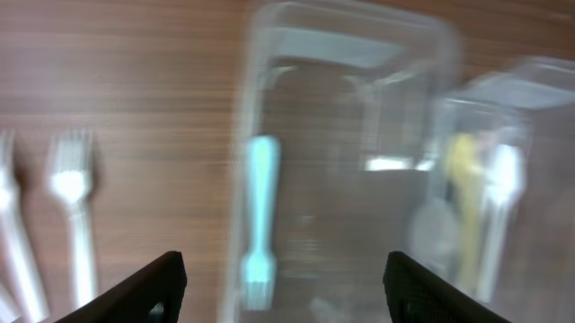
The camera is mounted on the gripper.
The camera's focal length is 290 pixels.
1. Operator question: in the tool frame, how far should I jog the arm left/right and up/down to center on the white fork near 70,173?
Left 189 mm; down 47 mm
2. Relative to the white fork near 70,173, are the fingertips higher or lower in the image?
Lower
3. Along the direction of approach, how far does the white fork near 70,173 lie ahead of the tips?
~150 mm
